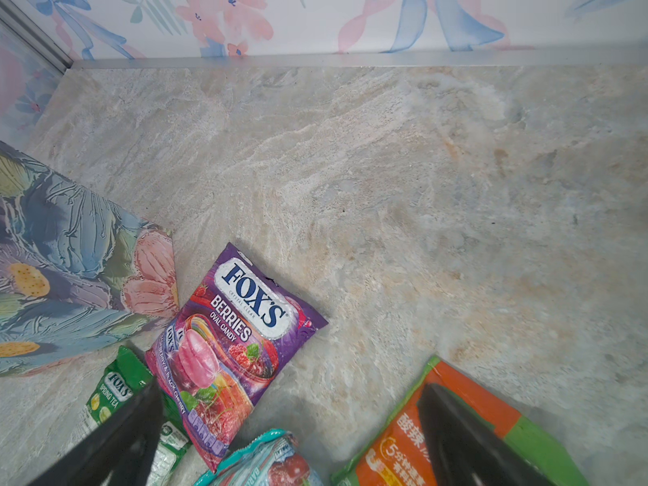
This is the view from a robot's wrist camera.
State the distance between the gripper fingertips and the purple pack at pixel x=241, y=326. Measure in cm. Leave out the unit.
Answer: 16.5
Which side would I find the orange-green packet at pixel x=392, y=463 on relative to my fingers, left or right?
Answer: right
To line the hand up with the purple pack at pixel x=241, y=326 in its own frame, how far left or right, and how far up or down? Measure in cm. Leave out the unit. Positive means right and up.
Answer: -4.5, -8.9
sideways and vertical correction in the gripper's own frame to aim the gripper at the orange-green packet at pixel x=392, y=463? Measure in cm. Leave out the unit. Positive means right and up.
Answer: 7.8, -14.4
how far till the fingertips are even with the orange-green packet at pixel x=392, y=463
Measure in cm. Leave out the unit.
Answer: 5.2
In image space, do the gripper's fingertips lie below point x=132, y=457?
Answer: no
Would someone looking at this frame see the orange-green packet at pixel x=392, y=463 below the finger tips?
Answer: yes
